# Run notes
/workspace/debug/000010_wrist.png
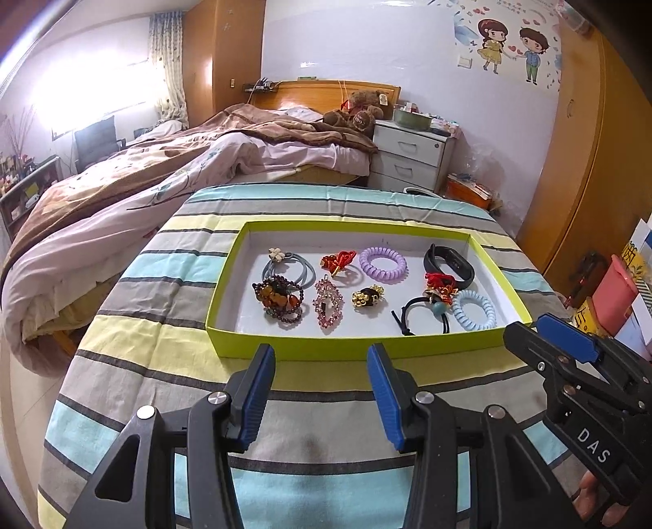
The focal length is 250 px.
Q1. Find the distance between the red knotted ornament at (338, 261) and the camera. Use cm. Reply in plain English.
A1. It's roughly 24.1 cm from the lens.

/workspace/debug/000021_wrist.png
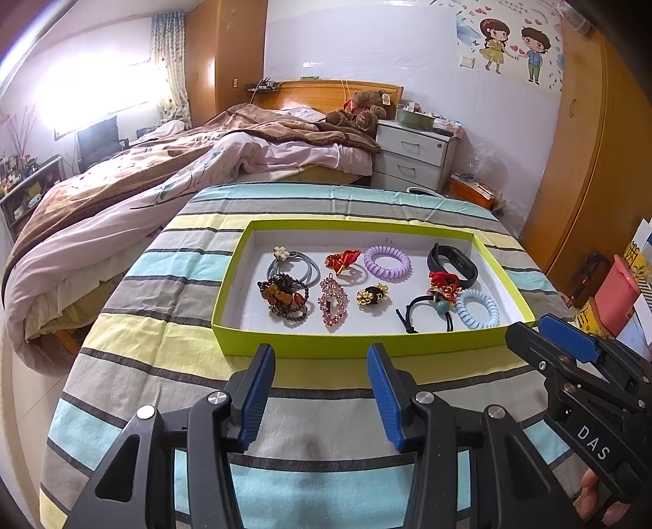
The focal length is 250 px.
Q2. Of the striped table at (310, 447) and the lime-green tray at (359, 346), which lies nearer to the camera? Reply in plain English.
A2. the striped table

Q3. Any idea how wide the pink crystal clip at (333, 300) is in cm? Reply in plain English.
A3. I'd say 2.7 cm.

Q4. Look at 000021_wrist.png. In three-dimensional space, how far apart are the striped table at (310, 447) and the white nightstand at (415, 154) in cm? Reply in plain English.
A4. Estimated: 133.7 cm.

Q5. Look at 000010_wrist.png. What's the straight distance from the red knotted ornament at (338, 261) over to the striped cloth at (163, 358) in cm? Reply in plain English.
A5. Approximately 18.1 cm.

